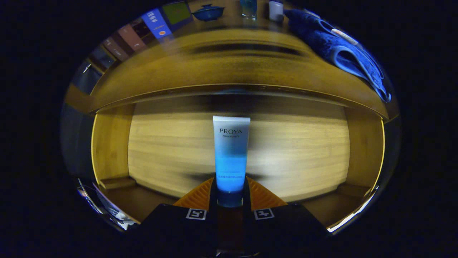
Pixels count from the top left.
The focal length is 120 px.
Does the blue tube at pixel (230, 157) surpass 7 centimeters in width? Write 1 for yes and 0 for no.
0
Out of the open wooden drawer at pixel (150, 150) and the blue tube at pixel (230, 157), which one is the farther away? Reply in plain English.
The open wooden drawer lies farther out.
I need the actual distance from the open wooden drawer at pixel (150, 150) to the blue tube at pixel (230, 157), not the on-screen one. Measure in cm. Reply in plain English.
My estimate is 17.3 centimeters.
